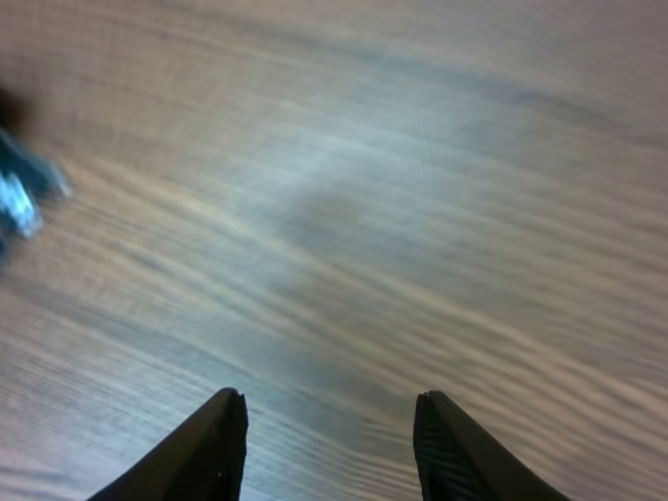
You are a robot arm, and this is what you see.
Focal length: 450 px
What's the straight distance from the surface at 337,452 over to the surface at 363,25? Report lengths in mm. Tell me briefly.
The surface at 337,452 and the surface at 363,25 sit about 219 millimetres from each other.
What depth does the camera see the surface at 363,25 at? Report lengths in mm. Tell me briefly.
The camera sees the surface at 363,25 at a depth of 221 millimetres.
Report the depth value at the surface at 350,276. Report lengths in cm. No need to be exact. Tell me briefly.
The surface at 350,276 lies at roughly 23 centimetres from the camera.
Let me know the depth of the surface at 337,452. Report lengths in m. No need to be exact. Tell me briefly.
The camera sees the surface at 337,452 at a depth of 0.24 metres.
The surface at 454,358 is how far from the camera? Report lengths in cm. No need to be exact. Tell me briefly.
The depth of the surface at 454,358 is 24 centimetres.
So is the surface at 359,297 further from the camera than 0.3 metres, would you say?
no
